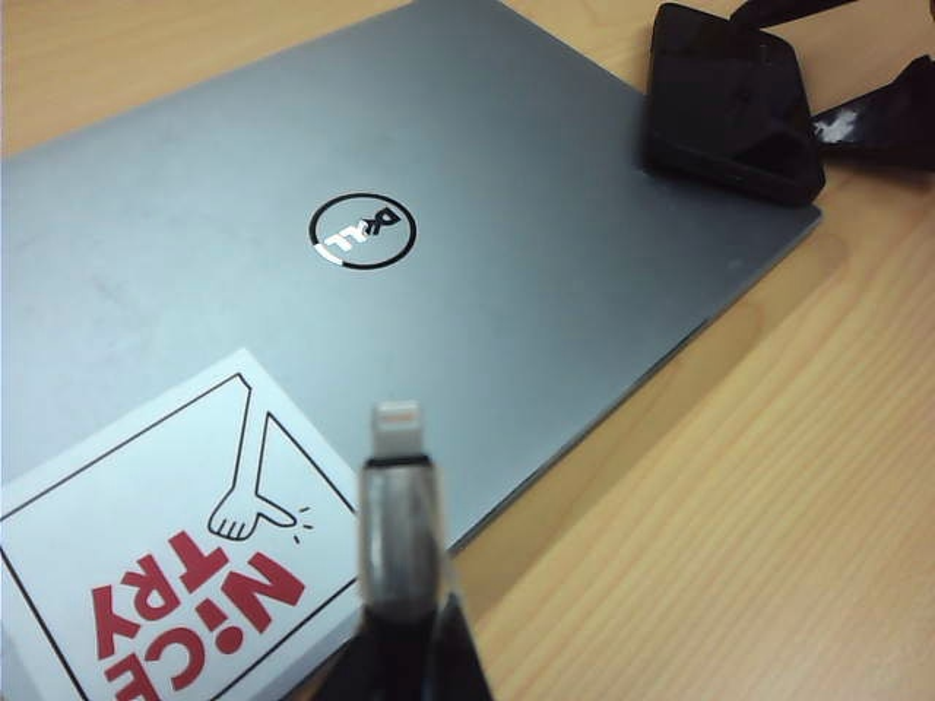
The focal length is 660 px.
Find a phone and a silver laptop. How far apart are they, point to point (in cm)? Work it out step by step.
Phone: pixel (728, 116), depth: about 30.3 cm
Silver laptop: pixel (411, 205), depth: about 26.5 cm
Gap in the image plane: about 14.9 cm
Depth gap = 30.3 - 26.5 = 3.8 cm
Straight-line distance = sqrt(gap in the image plane^2 + depth gap^2) = sqrt(14.9^2 + 3.8^2) = 15.4 cm
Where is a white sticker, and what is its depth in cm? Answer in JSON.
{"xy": [180, 551], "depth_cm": 18.1}
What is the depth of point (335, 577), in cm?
18.1
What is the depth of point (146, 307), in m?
0.225
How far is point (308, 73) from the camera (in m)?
0.306
